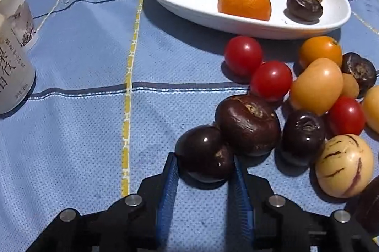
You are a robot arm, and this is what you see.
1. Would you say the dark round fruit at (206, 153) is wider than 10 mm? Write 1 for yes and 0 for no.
1
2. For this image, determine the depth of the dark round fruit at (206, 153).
107 mm, roughly.
